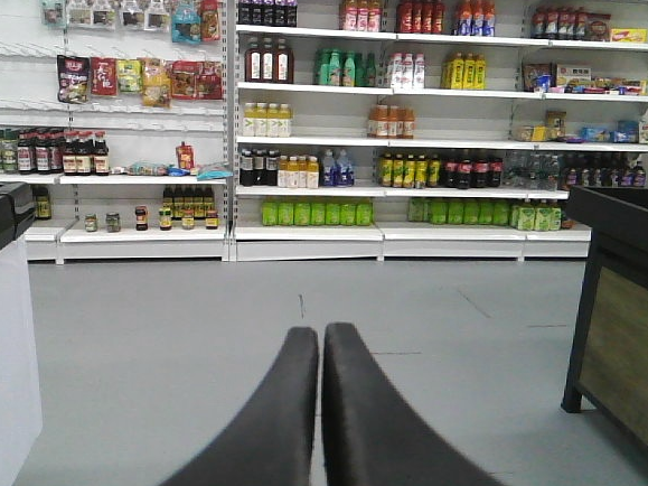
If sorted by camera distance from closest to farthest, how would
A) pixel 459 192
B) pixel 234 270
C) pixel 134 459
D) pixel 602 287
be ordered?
pixel 134 459 < pixel 602 287 < pixel 234 270 < pixel 459 192

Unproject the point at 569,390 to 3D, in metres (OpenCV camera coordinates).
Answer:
(0.799, 0.479, 1.840)

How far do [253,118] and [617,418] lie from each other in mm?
2208

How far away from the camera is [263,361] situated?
204.7 centimetres

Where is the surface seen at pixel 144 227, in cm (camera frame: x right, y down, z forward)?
(-101.5, -8.6, 314.1)

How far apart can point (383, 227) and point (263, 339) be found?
56.90 inches

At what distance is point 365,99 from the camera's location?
3350 millimetres

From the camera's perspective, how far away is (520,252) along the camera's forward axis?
3383 mm

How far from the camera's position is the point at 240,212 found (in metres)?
3.44

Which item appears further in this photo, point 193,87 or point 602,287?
point 193,87

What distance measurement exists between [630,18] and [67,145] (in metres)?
3.41

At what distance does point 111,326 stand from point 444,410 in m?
1.35

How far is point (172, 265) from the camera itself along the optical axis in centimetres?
302.2

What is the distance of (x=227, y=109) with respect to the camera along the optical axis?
3249mm

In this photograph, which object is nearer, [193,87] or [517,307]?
[517,307]

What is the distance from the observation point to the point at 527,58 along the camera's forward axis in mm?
3393

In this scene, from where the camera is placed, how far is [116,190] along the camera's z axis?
10.796ft

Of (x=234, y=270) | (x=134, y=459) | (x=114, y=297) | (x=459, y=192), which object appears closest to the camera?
(x=134, y=459)

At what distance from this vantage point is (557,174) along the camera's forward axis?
342.0cm

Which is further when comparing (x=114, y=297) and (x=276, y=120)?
(x=276, y=120)

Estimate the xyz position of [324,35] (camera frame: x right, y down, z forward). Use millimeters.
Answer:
(1, -1129, 2978)

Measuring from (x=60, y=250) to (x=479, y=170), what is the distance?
2.44 metres

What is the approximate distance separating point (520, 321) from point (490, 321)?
0.14 m
